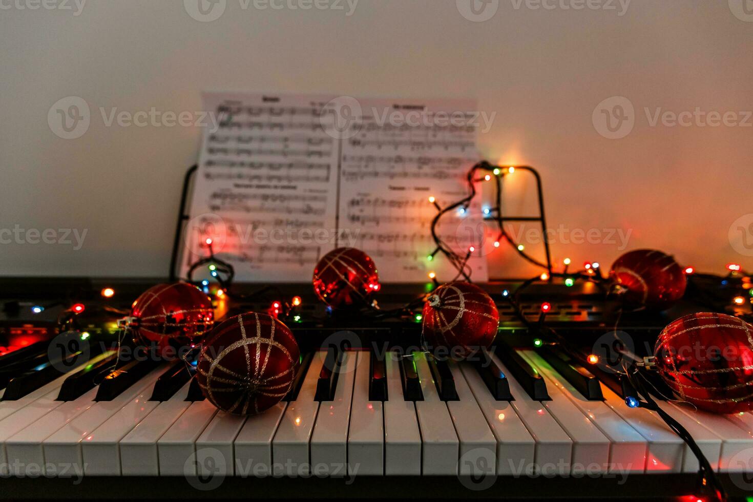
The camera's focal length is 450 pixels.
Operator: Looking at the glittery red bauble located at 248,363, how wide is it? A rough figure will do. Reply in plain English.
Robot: Just about 0.07m.
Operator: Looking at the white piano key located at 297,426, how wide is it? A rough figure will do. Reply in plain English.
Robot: Just about 0.02m.
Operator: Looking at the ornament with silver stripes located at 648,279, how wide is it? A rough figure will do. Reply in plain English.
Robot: Just about 0.07m.
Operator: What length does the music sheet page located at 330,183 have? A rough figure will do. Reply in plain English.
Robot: Approximately 0.31m.
